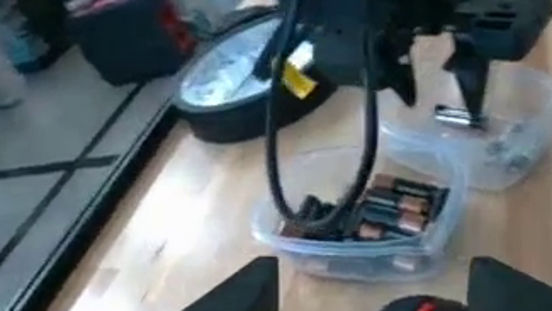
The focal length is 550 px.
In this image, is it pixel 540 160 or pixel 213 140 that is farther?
pixel 213 140

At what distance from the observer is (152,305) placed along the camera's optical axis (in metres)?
0.444

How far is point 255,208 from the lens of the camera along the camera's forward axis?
485 mm

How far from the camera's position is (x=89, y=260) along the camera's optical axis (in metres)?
0.527

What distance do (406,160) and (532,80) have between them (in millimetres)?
133

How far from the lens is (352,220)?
39.0 centimetres

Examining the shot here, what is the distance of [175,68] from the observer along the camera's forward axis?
2.993 meters

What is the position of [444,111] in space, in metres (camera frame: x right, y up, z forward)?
(0.147, 0.038, 0.469)

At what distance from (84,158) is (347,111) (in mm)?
2400

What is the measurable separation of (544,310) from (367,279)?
0.988 ft

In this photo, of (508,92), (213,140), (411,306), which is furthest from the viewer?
(213,140)

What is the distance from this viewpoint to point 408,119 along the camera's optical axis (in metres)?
0.488

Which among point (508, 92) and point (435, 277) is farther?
point (508, 92)

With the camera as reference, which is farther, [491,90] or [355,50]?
[491,90]

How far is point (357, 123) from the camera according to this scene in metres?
0.519

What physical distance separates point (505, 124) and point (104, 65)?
9.689 feet

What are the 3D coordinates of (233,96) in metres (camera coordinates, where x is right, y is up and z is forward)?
(-0.043, 0.062, 0.592)

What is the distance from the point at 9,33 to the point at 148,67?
4.441 ft

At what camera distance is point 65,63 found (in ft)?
13.140

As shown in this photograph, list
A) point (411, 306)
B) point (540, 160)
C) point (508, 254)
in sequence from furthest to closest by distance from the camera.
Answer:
point (540, 160)
point (508, 254)
point (411, 306)

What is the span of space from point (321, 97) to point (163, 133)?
200mm

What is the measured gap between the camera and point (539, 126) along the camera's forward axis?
0.412 metres

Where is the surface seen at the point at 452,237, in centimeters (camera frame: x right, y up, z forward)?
(12.2, -5.6, 36.7)
